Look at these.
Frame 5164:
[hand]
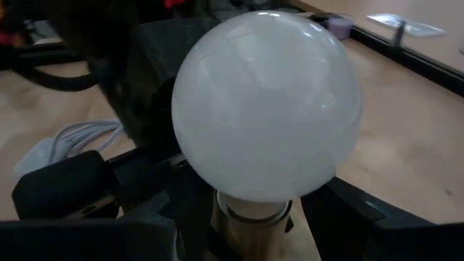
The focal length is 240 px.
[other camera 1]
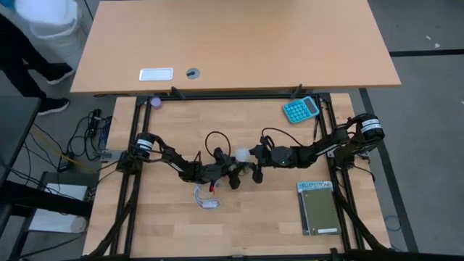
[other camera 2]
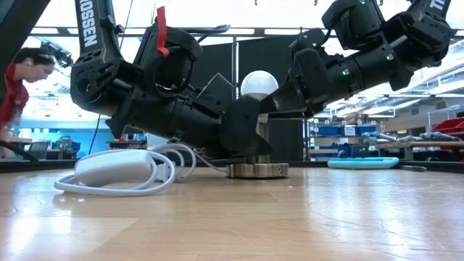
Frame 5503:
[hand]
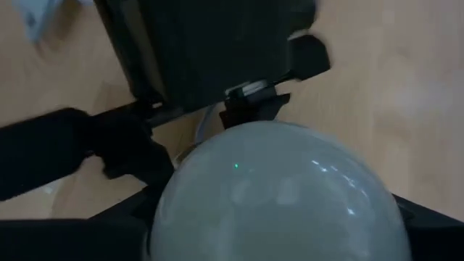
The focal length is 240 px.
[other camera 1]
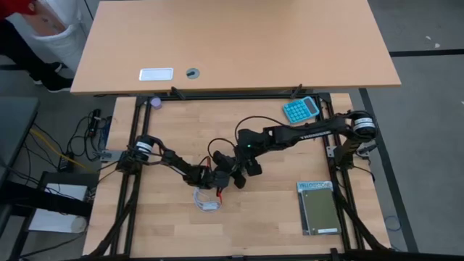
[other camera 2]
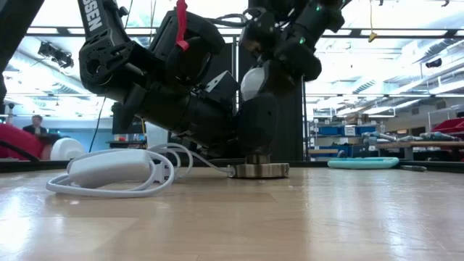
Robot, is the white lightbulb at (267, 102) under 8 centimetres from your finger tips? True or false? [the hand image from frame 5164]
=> true
